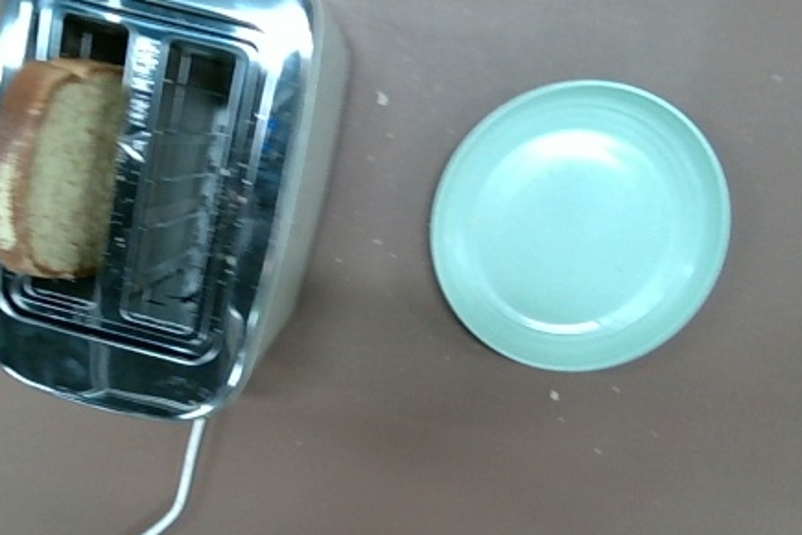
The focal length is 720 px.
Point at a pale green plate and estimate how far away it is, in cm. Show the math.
Location: (583, 225)
Opposite edges: (430, 225), (731, 225)
Apparent size = 731 - 430 = 301 px
Actual size ~ 20.2 cm
Distance = focal length * actual size / apparent size = 720 * 20.2 / 301 = 48.3 cm
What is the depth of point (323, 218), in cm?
52.8
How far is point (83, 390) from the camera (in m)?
0.38
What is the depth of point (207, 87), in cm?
35.9
